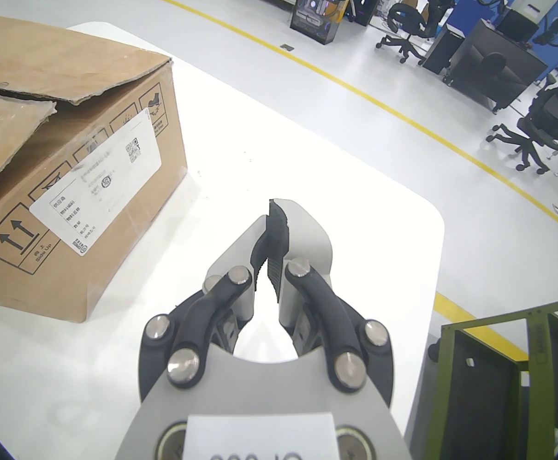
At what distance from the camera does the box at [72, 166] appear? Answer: 0.5 feet
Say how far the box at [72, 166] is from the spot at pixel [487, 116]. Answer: 12.1 feet
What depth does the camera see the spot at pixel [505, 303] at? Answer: 3.9 feet
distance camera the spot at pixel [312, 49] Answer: 6.8 feet
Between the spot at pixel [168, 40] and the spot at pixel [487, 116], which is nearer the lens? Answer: The spot at pixel [168, 40]
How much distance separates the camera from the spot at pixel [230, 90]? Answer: 1.5 feet
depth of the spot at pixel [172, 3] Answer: 6.4 feet
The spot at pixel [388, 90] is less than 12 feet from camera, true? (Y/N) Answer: Y
